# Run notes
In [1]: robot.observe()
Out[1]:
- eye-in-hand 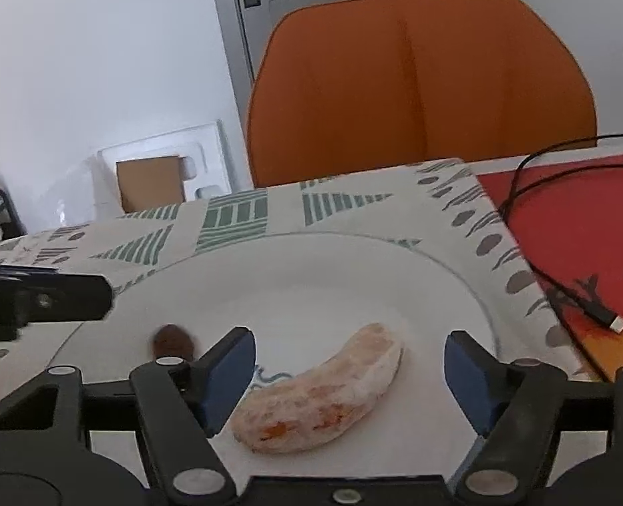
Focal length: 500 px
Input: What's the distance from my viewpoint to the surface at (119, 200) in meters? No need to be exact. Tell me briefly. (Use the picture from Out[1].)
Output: 1.7 m from the camera.
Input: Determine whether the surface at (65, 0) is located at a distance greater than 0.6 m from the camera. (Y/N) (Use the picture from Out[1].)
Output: Y.
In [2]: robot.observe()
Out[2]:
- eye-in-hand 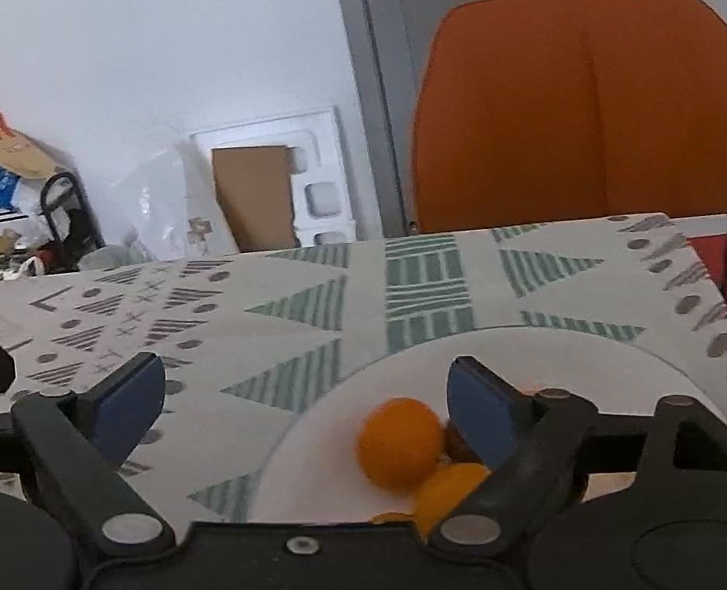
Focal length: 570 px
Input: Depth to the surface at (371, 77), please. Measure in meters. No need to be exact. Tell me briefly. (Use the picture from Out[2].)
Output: Roughly 1.6 m from the viewpoint.
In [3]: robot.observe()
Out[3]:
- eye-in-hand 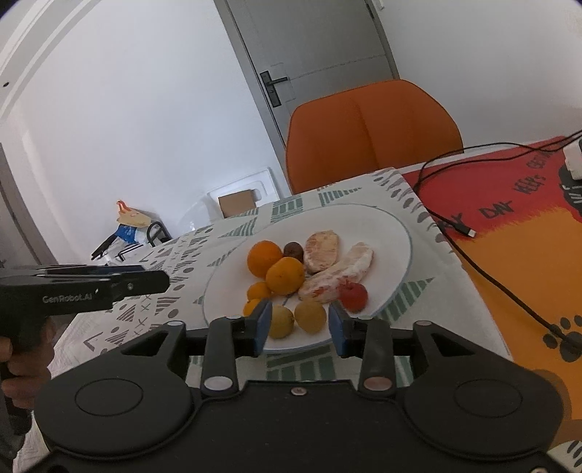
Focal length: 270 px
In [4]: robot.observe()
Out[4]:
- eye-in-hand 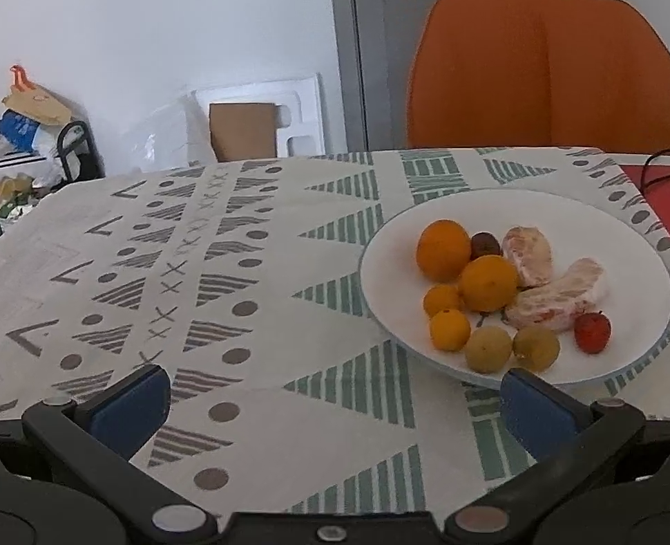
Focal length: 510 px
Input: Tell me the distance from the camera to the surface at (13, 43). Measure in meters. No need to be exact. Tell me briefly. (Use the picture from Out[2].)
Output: The camera is 1.5 m from the surface at (13, 43).
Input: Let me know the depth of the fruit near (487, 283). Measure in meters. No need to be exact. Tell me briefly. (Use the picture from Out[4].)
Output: It's about 0.3 m away.
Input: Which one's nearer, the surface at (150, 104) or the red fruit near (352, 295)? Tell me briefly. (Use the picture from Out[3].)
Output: The red fruit near (352, 295) is closest.
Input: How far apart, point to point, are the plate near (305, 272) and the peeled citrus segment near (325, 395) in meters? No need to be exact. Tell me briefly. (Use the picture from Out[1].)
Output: Somewhere around 0.1 m.
